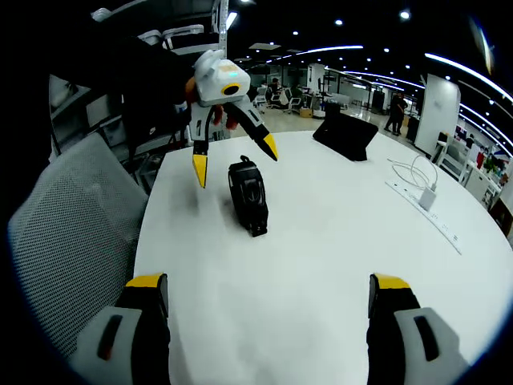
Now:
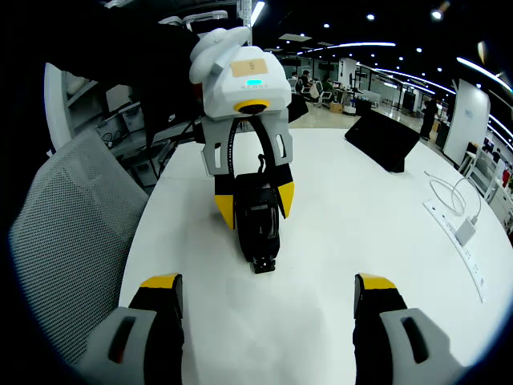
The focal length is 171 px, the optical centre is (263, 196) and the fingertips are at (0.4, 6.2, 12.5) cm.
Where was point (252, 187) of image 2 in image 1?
[241, 169]
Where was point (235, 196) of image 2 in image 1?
[230, 178]
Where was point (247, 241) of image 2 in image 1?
[244, 209]
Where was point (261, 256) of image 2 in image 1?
[255, 222]
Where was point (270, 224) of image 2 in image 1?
[259, 194]
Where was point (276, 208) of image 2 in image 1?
[261, 182]
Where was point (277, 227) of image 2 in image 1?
[264, 197]
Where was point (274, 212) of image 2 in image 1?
[261, 185]
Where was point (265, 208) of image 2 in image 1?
[254, 181]
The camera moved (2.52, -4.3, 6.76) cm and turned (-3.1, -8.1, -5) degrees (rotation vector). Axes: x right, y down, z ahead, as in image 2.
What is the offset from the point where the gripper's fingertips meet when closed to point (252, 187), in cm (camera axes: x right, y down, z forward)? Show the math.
Same point in image 1: (241, 169)
Lens distortion: small
With the camera's turn undone = (241, 169) rotated by (3.1, 8.1, 5) degrees = (268, 159)
Parallax in y = 159 − 187 = -28 px
Pixels from centre = 159 − 196 = -37 px
Depth = (focal length × move down − pixels from centre × move ahead) ÷ parallax = (171 × (-4.3) − (-37) × 6.76) ÷ (-28) = (-735.3 − (-250.12)) ÷ (-28) = -485.18 ÷ (-28) = 17.3 cm
Right of the camera = (x − centre x) × depth ÷ focal length = (252 − 263) × 17.3 ÷ 171 = -1.1 cm
Down from the camera = (y − centre y) × depth ÷ focal length = (187 − 196) × 17.3 ÷ 171 = -0.9 cm
From the fingertips = (right, down, depth) − fingertips = (-1.1, -0.9, 17.3) − (0.4, 6.2, 12.5) = (-1.5, -7.1, 4.8) cm
Is that point where the fingertips would close? no
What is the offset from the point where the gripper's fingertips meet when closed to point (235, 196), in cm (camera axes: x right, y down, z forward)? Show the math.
Same point in image 1: (230, 178)
Lens distortion: small
With the camera's turn undone = (230, 178) rotated by (3.1, 8.1, 5) degrees = (256, 167)
Parallax in y = 167 − 196 = -29 px
Pixels from centre = 167 − 196 = -29 px
Depth = (focal length × move down − pixels from centre × move ahead) ÷ parallax = (171 × (-4.3) − (-29) × 6.76) ÷ (-29) = (-735.3 − (-196.04)) ÷ (-29) = -539.26 ÷ (-29) = 18.6 cm
Right of the camera = (x − centre x) × depth ÷ focal length = (235 − 263) × 18.6 ÷ 171 = -3.0 cm
Down from the camera = (y − centre y) × depth ÷ focal length = (196 − 196) × 18.6 ÷ 171 = 0.0 cm
From the fingertips = (right, down, depth) − fingertips = (-3.0, 0.0, 18.6) − (0.4, 6.2, 12.5) = (-3.4, -6.2, 6.1) cm
Is that point where the fingertips would close? no
